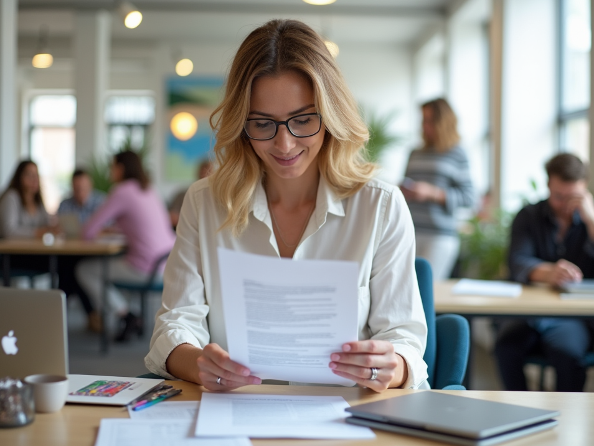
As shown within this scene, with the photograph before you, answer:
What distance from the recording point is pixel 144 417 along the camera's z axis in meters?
1.16

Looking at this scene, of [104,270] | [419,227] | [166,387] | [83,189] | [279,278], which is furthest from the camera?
[83,189]

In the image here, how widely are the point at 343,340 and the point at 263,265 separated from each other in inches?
8.3

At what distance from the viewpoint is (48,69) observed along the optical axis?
38.9 feet

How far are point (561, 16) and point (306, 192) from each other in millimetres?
4630

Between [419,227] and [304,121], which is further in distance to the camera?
[419,227]

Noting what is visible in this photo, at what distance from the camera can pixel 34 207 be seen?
574cm

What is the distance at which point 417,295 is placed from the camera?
5.13 ft

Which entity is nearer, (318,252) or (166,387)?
(166,387)

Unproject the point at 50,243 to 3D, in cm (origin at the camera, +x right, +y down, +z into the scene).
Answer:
(-189, 16, 494)

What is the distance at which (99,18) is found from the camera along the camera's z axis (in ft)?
28.2

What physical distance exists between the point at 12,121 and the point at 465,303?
17.1ft

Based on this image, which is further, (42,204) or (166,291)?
(42,204)

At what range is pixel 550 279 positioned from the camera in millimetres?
2917

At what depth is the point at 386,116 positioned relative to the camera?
10.8 meters

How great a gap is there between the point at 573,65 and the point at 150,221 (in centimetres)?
362

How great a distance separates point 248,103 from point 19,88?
11.6 metres

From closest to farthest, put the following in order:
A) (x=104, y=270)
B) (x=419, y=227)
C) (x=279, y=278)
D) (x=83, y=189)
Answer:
1. (x=279, y=278)
2. (x=419, y=227)
3. (x=104, y=270)
4. (x=83, y=189)

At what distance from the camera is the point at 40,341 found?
1.20 metres

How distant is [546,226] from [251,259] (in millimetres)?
2473

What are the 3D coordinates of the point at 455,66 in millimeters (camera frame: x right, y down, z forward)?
(1985, -1962, 8036)

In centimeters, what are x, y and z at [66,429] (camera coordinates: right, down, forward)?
(-39, 35, 111)

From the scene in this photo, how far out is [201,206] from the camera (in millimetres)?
1657
